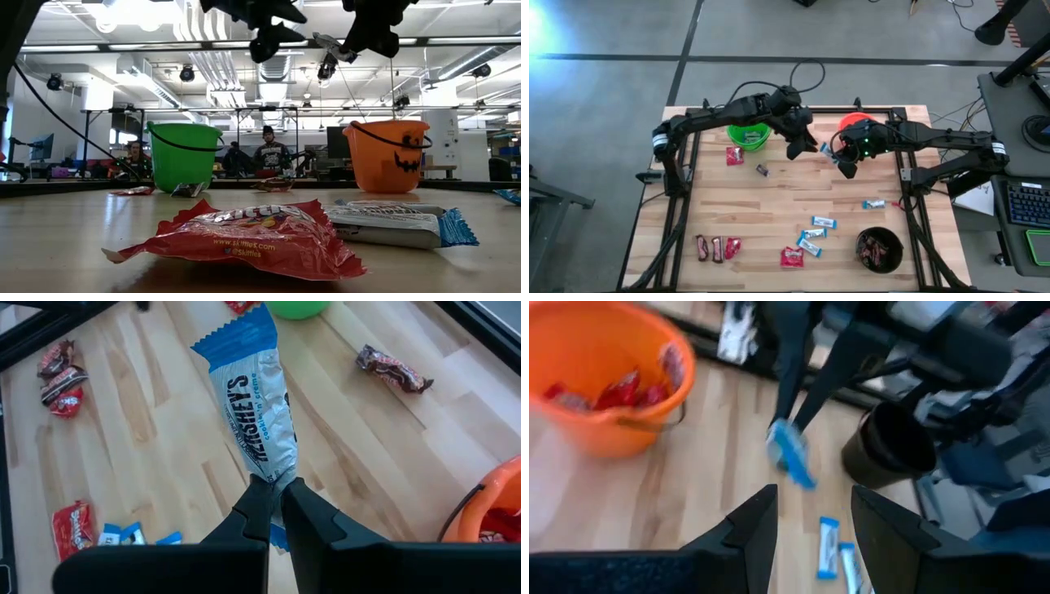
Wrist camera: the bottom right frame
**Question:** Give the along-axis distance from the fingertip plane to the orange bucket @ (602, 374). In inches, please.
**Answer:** 10.3 inches

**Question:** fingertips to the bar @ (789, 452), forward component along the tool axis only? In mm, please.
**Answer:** 15 millimeters

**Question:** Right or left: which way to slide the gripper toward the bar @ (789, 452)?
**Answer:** left

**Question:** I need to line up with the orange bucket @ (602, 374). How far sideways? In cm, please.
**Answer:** 26.2 centimeters left

